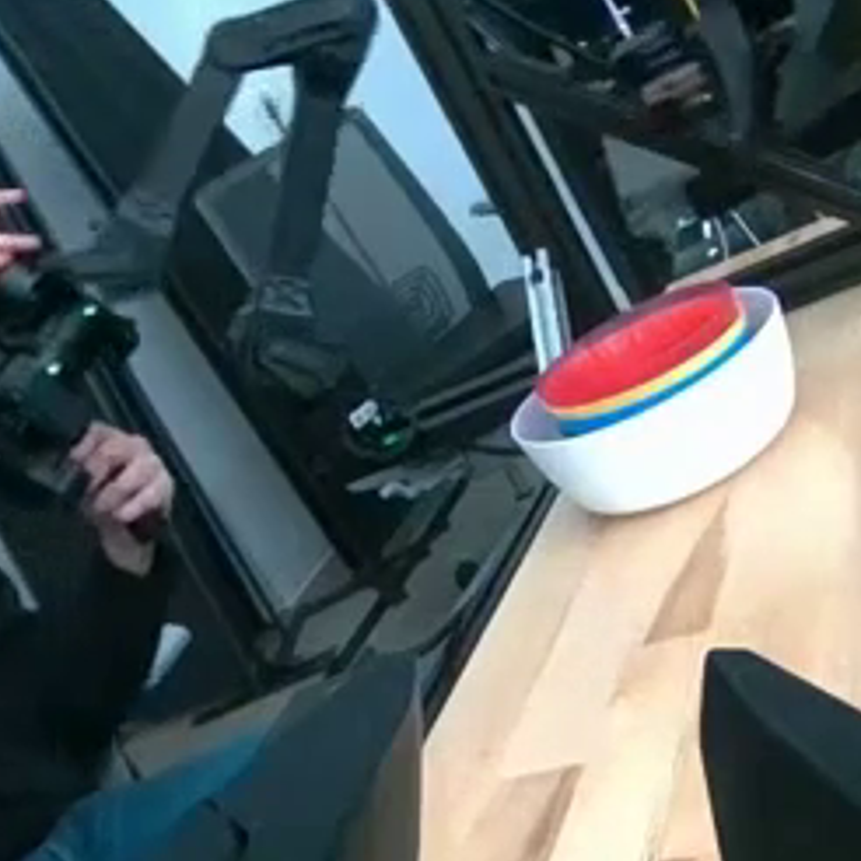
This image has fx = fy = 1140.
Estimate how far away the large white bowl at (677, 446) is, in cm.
59.3
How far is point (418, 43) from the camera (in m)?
0.76
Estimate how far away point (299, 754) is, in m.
0.08
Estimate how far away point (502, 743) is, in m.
0.49
